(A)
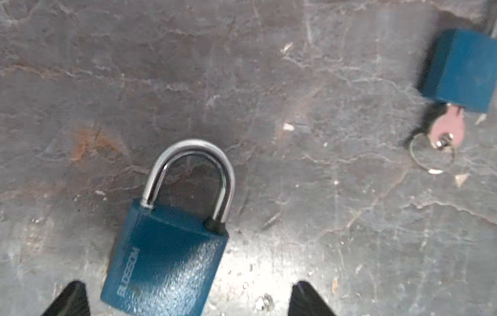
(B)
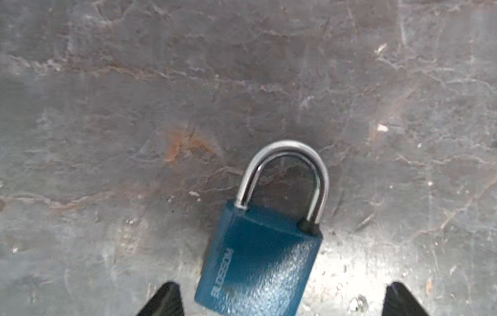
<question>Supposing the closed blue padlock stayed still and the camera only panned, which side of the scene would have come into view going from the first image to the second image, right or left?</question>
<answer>Left.</answer>
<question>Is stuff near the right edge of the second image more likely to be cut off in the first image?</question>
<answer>No.</answer>
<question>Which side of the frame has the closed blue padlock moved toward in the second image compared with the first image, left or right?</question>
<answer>Right.</answer>
